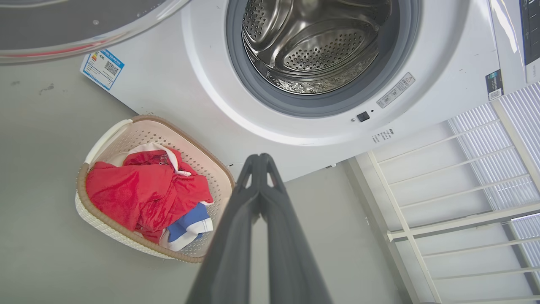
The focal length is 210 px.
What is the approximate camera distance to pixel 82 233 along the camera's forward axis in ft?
1.28

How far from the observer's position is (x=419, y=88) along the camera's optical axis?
1.340 feet

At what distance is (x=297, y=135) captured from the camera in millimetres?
544

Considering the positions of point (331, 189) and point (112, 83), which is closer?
point (112, 83)

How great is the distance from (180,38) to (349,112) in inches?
15.31

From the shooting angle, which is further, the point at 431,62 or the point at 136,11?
the point at 431,62

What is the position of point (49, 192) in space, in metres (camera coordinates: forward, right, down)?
(0.375, -0.416, 0.087)

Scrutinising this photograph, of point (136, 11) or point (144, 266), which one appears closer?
point (136, 11)

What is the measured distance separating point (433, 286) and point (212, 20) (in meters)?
2.17

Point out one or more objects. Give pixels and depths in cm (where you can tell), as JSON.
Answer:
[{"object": "ribbed white panel", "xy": [477, 139]}, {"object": "white barred rack", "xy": [443, 185], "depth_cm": 157.4}]

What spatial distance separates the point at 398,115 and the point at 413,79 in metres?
0.08

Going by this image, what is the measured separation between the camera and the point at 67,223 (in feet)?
1.24

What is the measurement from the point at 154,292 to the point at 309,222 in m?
0.73

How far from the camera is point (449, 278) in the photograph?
143.9 centimetres

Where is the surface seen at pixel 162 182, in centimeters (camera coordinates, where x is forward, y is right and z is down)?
(43.1, -22.1, 7.5)

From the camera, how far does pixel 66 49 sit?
0.19 meters

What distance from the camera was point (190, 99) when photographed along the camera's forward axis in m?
0.48

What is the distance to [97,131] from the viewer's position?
1.580 ft
